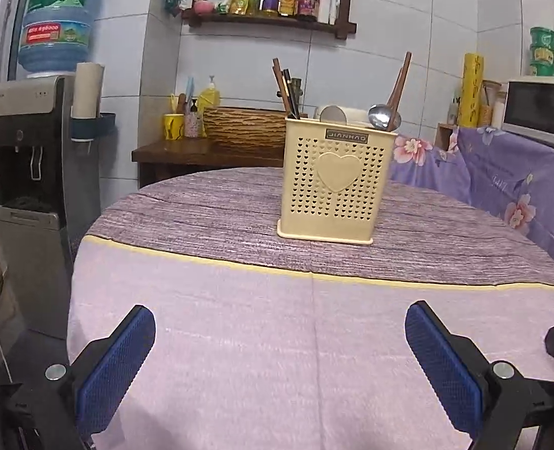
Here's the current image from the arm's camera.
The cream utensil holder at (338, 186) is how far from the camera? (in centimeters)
I'd say 38.5 cm.
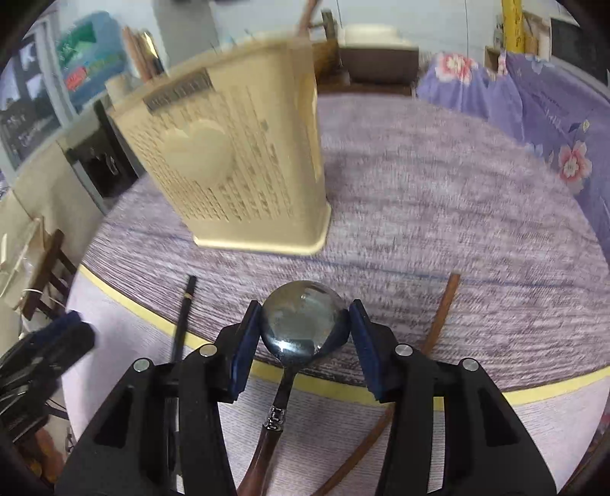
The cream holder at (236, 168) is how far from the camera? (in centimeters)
I'd say 13.4 cm.
